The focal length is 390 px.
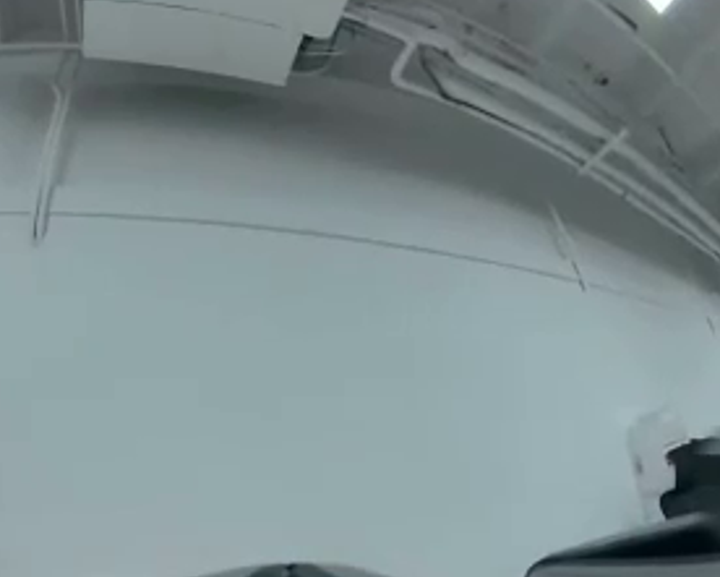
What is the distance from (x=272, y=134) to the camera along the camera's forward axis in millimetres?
1594

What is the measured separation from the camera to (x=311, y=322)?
3.745 ft

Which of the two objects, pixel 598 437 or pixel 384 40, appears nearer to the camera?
pixel 598 437

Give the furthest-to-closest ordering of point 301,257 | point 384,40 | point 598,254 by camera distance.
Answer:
point 598,254 → point 384,40 → point 301,257

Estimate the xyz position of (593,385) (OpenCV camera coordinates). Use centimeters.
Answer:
(104.2, 38.2, 163.0)

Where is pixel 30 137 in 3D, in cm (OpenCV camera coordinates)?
(-110.4, -59.6, 108.3)

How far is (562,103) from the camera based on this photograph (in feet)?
5.873

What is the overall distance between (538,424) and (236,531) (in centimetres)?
110.9

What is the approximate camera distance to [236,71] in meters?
1.430

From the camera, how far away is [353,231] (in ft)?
4.752

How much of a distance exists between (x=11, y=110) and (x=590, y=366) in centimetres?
259.5

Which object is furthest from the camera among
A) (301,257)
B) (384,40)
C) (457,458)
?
(384,40)

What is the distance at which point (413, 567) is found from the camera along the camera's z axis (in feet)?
2.827

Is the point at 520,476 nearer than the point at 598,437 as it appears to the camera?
Yes

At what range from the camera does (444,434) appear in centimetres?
113.1

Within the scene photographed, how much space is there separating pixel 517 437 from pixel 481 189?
50.76 inches

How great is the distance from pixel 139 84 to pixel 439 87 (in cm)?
123.8

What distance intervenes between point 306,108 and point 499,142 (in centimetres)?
137.3

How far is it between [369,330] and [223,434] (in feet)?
1.824

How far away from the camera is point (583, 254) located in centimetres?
224.6

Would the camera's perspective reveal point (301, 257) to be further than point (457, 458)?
Yes

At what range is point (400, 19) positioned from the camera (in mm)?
1472

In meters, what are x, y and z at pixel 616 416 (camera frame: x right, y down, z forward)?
(1.180, 0.518, 1.611)
